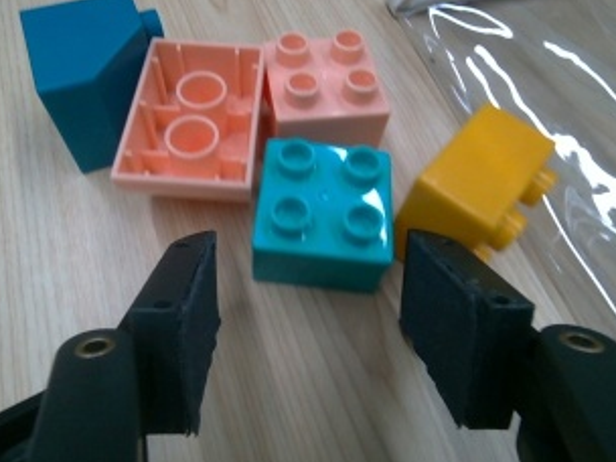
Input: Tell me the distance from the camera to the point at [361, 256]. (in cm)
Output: 9.8
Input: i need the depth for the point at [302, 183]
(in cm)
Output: 10.6
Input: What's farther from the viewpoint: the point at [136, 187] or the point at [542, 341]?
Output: point at [136, 187]
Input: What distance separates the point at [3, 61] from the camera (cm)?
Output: 14.1
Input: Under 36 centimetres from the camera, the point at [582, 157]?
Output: Yep.
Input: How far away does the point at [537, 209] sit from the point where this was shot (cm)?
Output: 13.3
